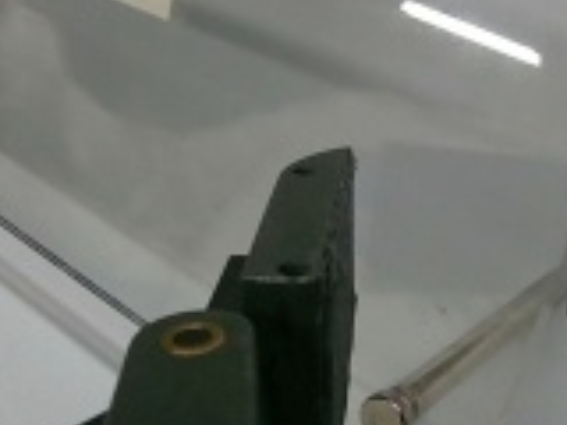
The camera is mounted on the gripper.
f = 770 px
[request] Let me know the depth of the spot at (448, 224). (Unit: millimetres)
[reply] 164 mm
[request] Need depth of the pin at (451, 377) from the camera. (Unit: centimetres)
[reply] 13 cm
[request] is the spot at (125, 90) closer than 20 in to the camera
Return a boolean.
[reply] true
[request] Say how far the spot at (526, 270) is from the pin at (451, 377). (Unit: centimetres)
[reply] 3 cm
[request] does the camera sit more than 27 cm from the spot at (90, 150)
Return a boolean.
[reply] false
